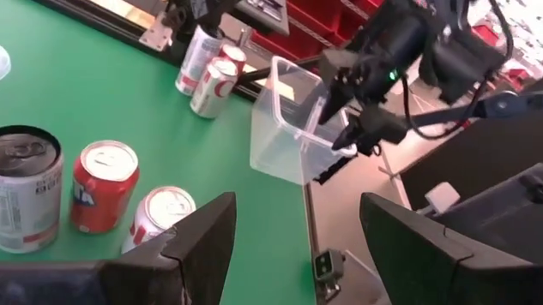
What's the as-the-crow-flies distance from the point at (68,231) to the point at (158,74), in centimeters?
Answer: 39.1 centimeters
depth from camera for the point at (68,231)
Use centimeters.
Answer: 34.3 centimeters
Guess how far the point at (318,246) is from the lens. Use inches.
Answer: 21.3 inches
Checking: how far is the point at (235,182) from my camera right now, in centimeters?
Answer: 53.6 centimeters
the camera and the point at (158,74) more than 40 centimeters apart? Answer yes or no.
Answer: yes
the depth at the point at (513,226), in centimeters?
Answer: 123.5 centimeters
